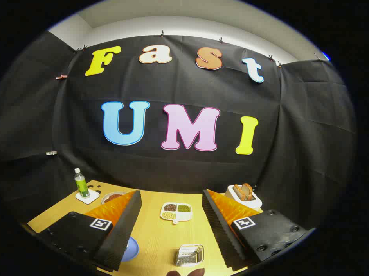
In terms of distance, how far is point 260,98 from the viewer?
76.3 centimetres

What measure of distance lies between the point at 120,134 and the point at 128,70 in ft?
1.623

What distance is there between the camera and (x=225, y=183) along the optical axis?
0.823 meters

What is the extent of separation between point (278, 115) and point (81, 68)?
1.633 meters

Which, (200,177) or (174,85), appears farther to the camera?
(200,177)

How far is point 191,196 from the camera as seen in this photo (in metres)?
0.732

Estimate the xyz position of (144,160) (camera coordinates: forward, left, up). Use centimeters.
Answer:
(76.1, 24.7, -15.6)

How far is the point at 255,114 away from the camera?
2.540ft

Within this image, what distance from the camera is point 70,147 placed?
2.394 feet

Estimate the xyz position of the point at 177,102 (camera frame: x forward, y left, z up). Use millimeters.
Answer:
(721, 36, 238)

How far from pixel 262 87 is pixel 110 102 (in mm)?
1074

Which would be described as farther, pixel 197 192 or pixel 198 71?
pixel 197 192

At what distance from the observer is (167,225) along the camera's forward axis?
43.2cm

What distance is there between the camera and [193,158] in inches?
30.58

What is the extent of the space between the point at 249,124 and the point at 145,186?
0.846 meters

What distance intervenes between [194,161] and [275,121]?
718mm

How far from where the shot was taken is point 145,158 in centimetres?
76.0

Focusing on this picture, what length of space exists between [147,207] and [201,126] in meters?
0.606

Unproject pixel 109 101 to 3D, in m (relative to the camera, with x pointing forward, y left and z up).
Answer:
(0.695, 0.477, 0.279)

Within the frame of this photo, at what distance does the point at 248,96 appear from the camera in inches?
29.70
